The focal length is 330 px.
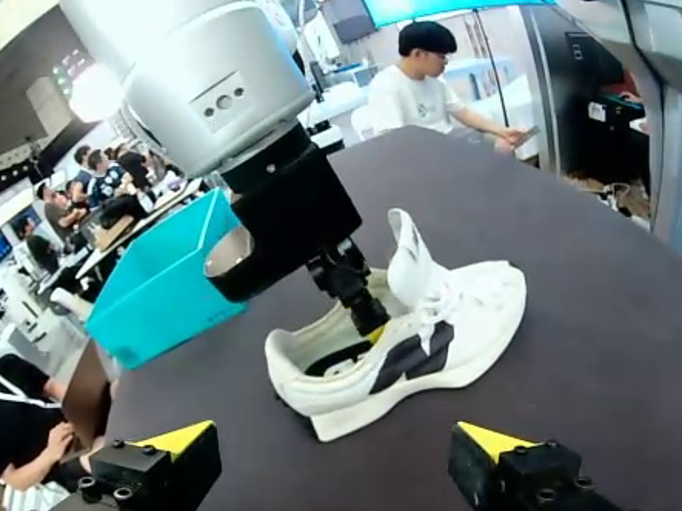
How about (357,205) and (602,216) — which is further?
(357,205)

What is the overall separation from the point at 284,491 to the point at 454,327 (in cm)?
23.8

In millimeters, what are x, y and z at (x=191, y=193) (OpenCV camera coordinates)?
(-968, -436, 1962)

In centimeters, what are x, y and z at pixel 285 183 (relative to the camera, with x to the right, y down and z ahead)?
(-3.2, -4.3, 18.7)

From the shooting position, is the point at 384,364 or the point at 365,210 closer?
the point at 384,364

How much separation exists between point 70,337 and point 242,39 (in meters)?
3.816

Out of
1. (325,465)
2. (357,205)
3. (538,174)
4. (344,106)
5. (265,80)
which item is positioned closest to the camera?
(265,80)

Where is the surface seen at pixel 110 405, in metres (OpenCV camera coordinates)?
(-0.795, 0.478, 0.818)

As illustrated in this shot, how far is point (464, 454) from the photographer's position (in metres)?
0.082

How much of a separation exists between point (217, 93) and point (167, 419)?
45.9cm

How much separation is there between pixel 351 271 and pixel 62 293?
2.457 meters

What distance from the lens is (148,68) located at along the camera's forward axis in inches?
4.71

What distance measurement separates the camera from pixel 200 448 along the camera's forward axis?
0.263 feet

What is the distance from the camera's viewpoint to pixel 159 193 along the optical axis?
2.244 m

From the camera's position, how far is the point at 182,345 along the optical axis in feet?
1.739

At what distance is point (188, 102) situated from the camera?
135mm

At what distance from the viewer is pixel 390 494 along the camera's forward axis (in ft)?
0.757

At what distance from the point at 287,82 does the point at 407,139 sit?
0.900 meters

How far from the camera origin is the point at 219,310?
52.8cm

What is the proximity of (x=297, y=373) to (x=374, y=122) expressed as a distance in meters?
1.359

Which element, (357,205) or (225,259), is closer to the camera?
(225,259)

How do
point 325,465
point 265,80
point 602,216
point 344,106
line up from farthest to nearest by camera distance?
point 344,106
point 602,216
point 325,465
point 265,80

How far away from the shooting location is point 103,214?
6.113ft
